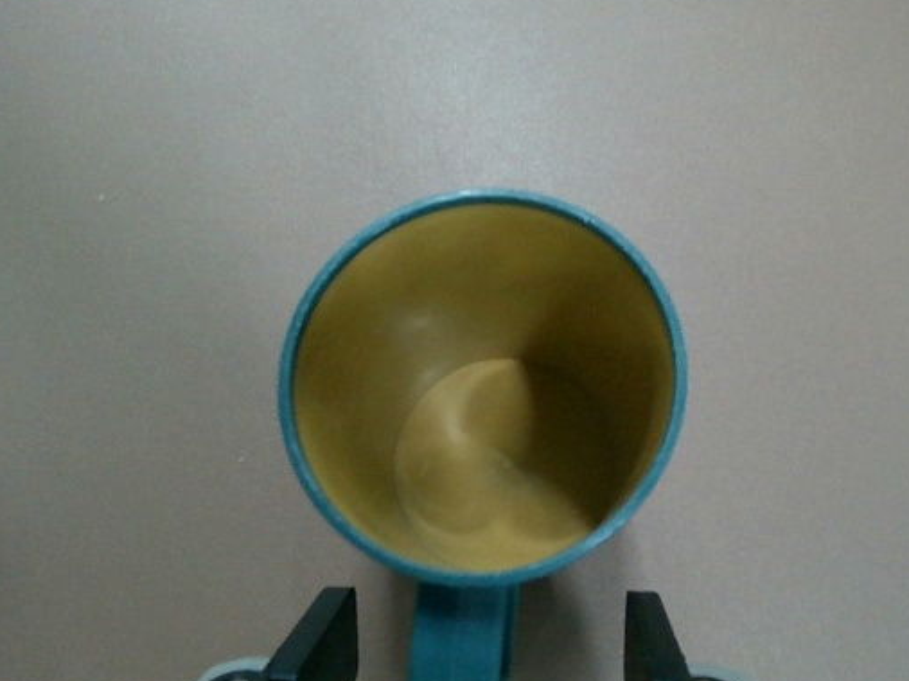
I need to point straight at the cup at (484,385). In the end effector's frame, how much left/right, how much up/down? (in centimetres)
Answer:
left: 0.6 / up: 5.5
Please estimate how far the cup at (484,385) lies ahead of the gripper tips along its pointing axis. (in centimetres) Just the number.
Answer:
7.4
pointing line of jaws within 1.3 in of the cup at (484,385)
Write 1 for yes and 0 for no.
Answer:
0
